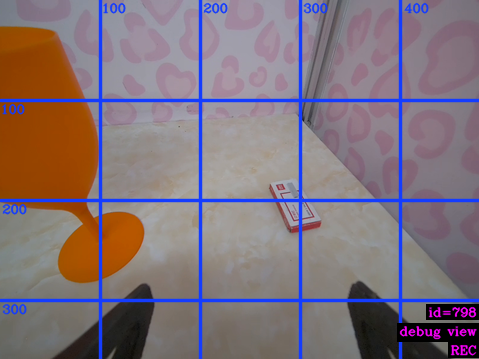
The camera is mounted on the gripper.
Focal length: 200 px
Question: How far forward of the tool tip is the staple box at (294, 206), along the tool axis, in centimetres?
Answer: 14.5 cm

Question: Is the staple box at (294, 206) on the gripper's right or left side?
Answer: right

